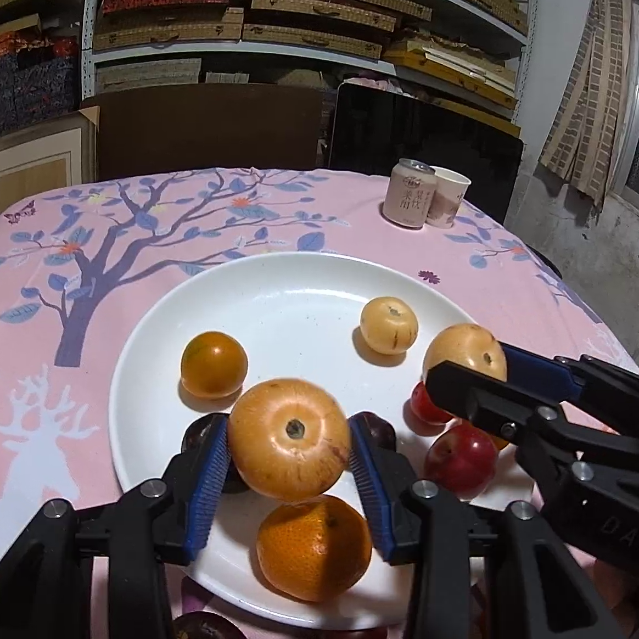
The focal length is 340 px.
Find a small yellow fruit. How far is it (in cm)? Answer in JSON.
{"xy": [388, 325], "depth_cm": 21.7}
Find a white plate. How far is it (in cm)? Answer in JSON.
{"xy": [293, 309], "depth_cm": 25.8}
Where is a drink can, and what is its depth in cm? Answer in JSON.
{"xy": [412, 195], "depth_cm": 40.4}
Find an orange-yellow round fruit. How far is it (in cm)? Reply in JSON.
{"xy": [290, 447], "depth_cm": 10.1}
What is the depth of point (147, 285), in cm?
27.3
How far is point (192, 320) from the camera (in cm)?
22.1
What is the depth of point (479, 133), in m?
1.092
